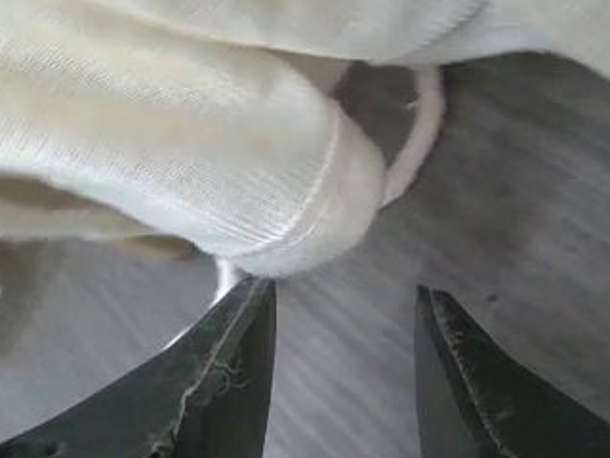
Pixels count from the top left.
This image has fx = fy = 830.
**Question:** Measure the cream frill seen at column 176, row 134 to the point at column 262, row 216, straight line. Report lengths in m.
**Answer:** 0.018

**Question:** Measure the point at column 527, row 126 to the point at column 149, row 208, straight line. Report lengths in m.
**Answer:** 0.094

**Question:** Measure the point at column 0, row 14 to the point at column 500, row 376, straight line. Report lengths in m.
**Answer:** 0.075

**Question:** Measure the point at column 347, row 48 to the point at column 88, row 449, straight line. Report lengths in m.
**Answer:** 0.066

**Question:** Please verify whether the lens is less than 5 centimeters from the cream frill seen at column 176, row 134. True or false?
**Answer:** false

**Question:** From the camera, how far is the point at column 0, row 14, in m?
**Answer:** 0.103

